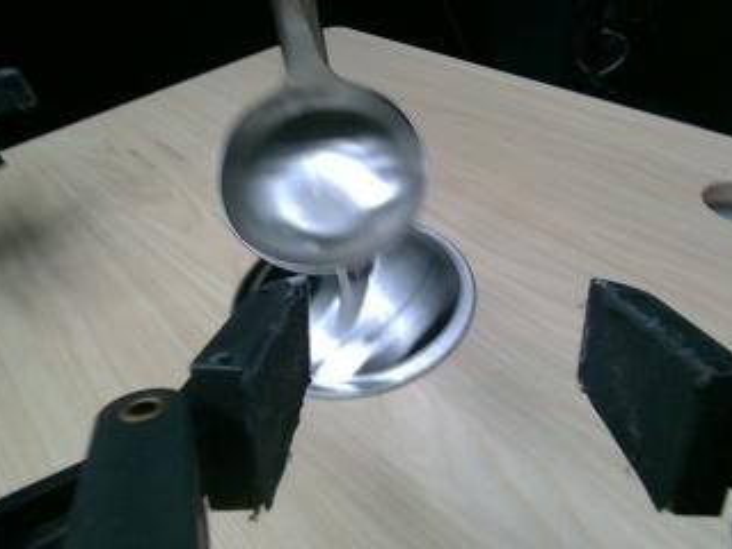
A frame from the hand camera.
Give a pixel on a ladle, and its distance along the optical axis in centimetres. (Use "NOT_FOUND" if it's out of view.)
(321, 195), 24 cm
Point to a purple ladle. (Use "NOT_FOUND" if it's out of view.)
NOT_FOUND
